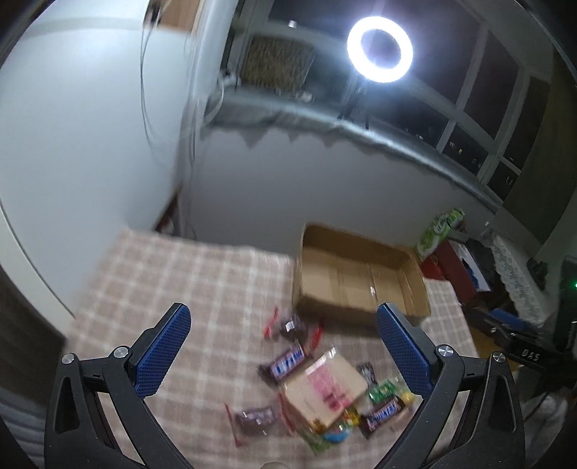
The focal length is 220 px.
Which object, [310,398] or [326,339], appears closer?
[310,398]

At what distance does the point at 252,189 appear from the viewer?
2.570 feet

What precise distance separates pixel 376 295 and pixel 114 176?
546 mm

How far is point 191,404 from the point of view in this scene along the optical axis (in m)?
0.199

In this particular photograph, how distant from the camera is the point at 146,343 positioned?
68 mm

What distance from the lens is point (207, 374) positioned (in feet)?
0.775

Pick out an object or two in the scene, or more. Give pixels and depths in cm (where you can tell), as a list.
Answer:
- checked tablecloth (180,288): 31.6 cm
- white cabinet (72,144)
- pink-printed bread packet (321,389): 22.5 cm
- empty cardboard box (360,277): 42.7 cm
- ring light (378,48)

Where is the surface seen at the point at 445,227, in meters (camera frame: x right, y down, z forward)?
(0.732, -0.059, 0.811)

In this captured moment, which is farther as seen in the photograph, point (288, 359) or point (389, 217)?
point (389, 217)

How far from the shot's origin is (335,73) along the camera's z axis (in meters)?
1.009

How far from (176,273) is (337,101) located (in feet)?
4.176

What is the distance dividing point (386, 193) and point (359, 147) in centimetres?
22.9

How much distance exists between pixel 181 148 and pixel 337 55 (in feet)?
3.492

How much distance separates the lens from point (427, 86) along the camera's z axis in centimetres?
103.2

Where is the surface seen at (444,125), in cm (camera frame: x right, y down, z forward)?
(124.6, -89.2, 121.3)

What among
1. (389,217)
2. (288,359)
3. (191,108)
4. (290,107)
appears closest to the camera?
(288,359)

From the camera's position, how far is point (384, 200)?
81.6 centimetres

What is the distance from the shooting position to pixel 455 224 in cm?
79.6
